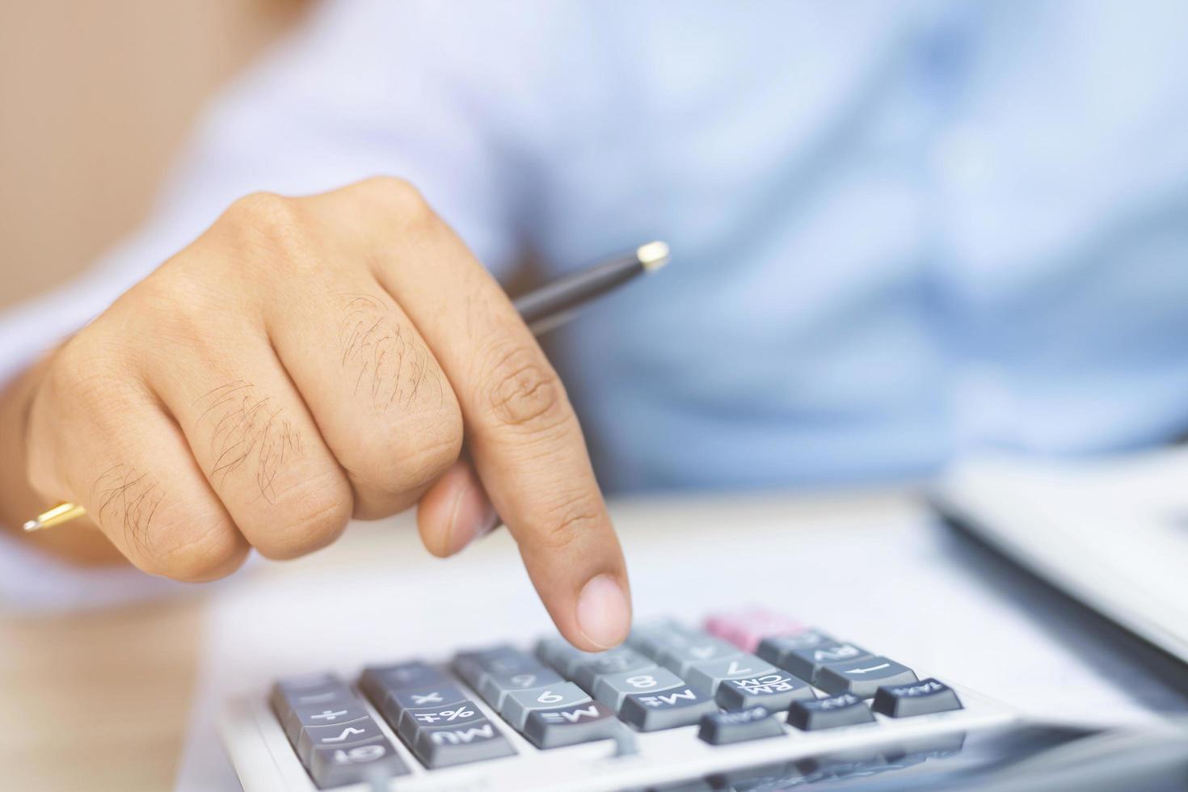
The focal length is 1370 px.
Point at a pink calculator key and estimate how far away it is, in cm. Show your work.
Pixel: (751, 627)
Opposite edges: (705, 627), (804, 626)
Apparent size = sqrt((804 - 705)^2 + (627 - 626)^2) = 99 px
Real size: about 1.8 cm
Depth = focal length * real size / apparent size = 1370 * 1.8 / 99 = 24.9 cm
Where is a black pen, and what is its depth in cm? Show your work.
Pixel: (586, 286)
Opposite edges: (520, 318), (667, 247)
Apparent size = sqrt((667 - 520)^2 + (318 - 247)^2) = 163 px
Real size: about 3.2 cm
Depth = focal length * real size / apparent size = 1370 * 3.2 / 163 = 26.9 cm
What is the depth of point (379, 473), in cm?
22.8
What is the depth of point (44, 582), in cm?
33.5
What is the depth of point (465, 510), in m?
0.246
